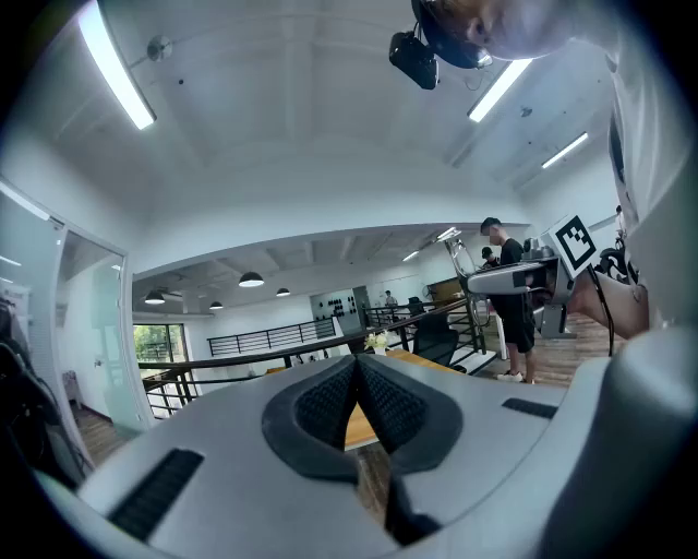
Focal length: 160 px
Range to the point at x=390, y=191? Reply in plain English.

Estimated at 7.4 ft.

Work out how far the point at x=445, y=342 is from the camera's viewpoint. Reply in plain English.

About 4.4 ft from the camera.

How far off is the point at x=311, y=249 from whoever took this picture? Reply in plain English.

Maybe 20.9 ft.

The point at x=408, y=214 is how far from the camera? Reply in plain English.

Its depth is about 7.3 ft.

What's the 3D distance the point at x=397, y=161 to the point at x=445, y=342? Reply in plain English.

Approximately 9.3 ft.

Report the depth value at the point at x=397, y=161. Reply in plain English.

That's 8.0 ft.

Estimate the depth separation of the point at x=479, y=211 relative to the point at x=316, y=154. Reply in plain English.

It's 1.5 ft farther away.

